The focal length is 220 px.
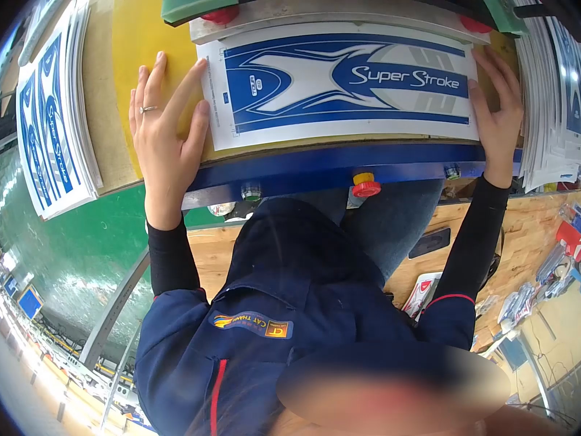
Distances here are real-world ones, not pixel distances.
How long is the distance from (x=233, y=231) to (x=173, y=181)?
40.0 centimetres

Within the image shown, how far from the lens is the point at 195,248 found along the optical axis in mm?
628

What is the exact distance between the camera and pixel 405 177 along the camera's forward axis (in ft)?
1.029

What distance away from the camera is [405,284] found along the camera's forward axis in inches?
27.26

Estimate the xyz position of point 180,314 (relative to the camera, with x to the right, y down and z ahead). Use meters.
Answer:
(-0.123, 0.106, 0.210)

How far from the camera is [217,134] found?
0.688ft

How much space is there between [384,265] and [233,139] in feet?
1.374

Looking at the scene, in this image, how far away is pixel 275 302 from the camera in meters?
0.235

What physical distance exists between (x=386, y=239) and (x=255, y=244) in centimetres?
28.4

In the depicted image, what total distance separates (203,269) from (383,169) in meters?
0.606

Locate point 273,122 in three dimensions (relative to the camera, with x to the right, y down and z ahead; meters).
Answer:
(-0.017, -0.093, 0.205)

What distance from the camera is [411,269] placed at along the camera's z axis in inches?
26.06

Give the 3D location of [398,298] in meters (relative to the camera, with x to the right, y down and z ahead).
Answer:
(0.406, 0.305, 0.735)

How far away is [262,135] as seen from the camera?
212mm

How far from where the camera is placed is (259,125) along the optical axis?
0.679 feet

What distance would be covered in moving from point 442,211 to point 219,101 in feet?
2.128

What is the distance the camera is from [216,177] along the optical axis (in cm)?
28.8

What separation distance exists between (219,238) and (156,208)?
398 millimetres
